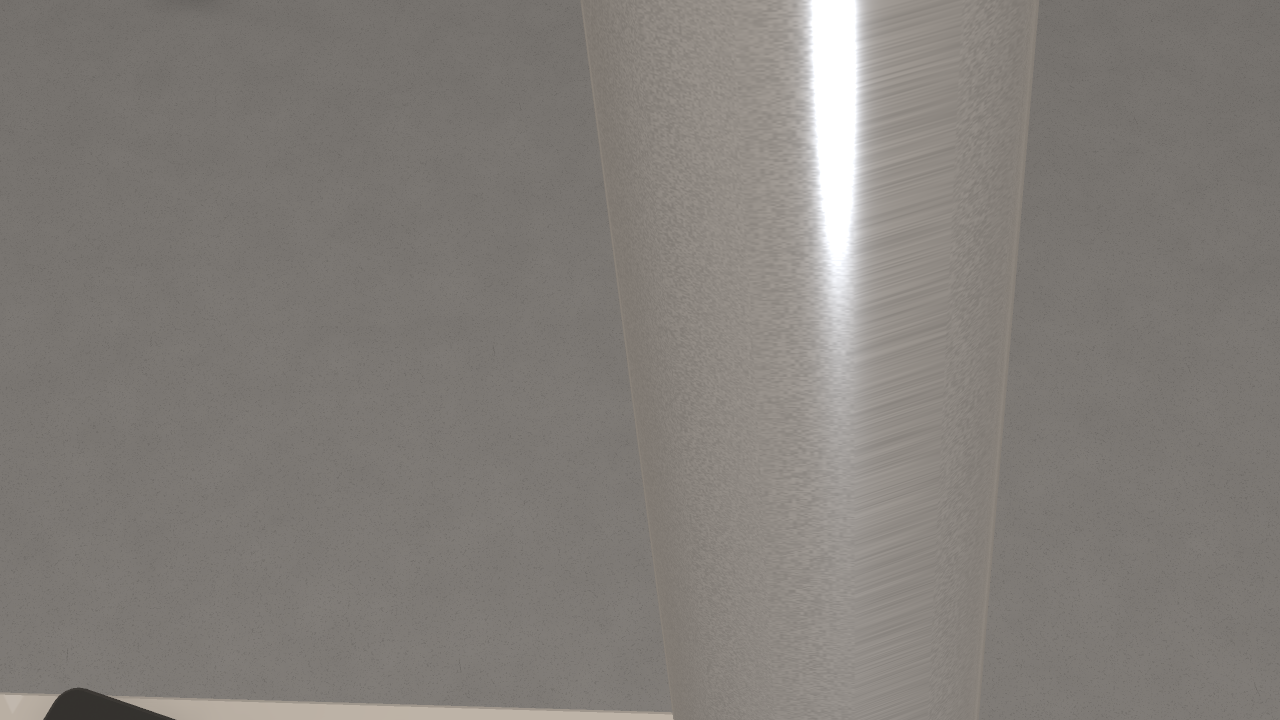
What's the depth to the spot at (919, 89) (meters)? 0.245 meters.
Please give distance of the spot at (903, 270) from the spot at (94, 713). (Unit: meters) 0.577 meters.
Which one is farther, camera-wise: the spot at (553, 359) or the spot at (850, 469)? The spot at (553, 359).
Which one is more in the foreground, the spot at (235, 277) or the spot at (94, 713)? The spot at (94, 713).
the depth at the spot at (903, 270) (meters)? 0.267 meters.
